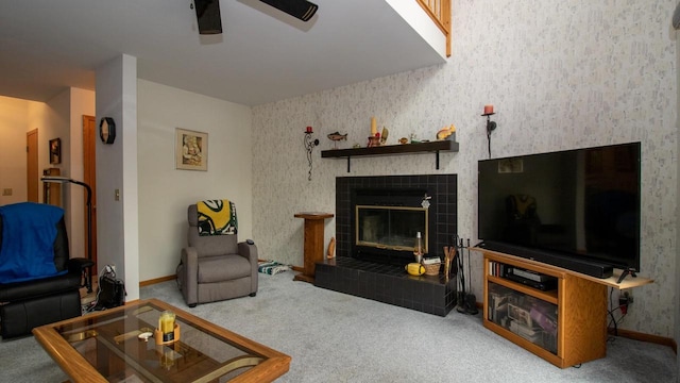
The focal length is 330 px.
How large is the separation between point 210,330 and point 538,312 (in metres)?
2.13

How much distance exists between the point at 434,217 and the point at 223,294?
2266 millimetres

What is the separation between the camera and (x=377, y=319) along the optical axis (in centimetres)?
281

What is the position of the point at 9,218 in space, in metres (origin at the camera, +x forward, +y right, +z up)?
(2.71, -2.74, -0.22)

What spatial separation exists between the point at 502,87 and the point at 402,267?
201cm

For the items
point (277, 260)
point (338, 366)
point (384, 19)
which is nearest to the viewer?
point (338, 366)

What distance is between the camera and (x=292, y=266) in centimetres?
454

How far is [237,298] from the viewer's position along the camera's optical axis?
3369 mm

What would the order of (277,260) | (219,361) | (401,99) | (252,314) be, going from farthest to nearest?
(277,260)
(401,99)
(252,314)
(219,361)

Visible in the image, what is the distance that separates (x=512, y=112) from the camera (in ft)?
9.59

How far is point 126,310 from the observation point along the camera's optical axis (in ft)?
7.06

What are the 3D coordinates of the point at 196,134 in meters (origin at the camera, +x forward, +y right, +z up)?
(4.41, -1.94, 0.77)

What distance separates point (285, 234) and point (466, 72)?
3.07 meters

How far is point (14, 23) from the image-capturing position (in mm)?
2457

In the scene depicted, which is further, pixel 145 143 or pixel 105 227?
pixel 145 143

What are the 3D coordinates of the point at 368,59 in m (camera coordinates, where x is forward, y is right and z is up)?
(3.25, 0.28, 1.32)

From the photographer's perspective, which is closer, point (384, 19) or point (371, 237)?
point (384, 19)

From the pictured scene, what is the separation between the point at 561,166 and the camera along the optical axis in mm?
2217

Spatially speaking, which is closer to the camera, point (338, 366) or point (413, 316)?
point (338, 366)

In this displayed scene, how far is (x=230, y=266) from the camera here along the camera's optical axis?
129 inches

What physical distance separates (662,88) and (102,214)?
193 inches

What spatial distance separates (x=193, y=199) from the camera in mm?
4410

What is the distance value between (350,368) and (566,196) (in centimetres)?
181
